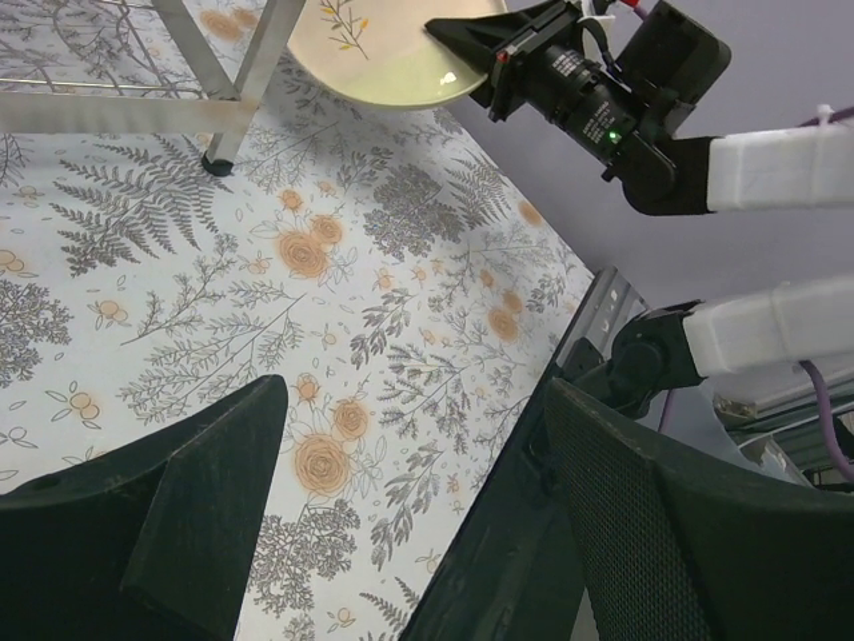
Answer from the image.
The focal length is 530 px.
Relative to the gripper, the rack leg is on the left.
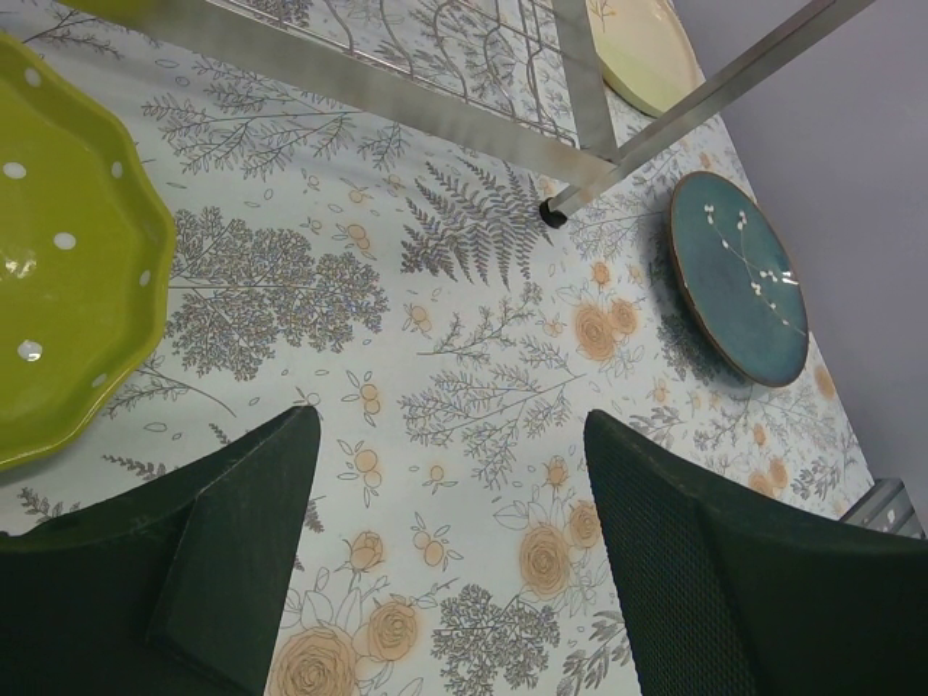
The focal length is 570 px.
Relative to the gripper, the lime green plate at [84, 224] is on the left.
